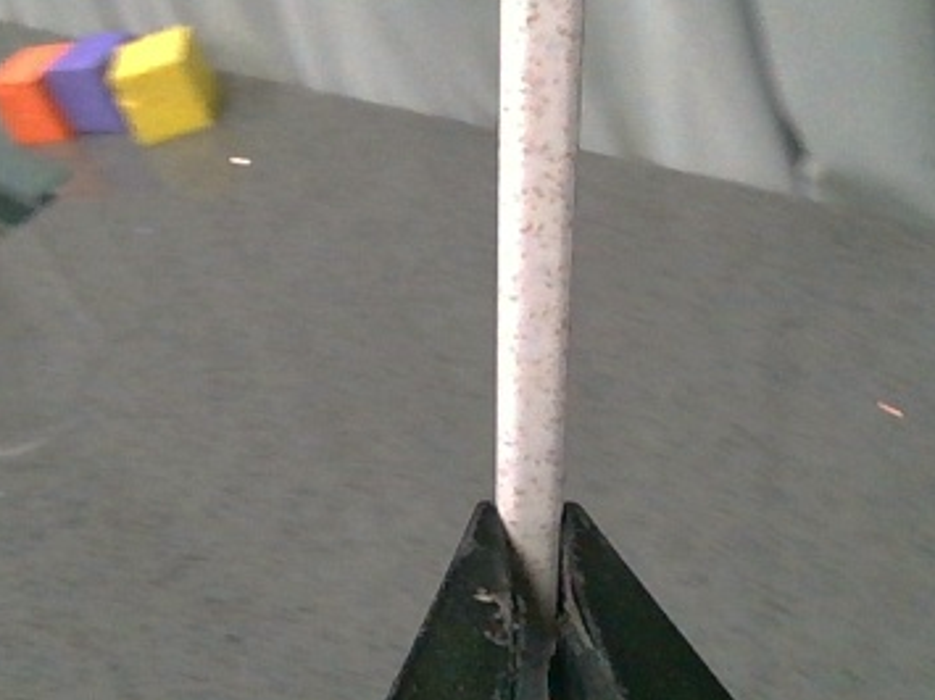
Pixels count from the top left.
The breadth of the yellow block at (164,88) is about 7.3 centimetres.
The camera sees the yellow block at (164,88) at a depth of 77.1 centimetres.
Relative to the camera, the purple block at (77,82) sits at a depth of 79.3 centimetres.
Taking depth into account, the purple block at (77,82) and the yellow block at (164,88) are 7.5 centimetres apart.
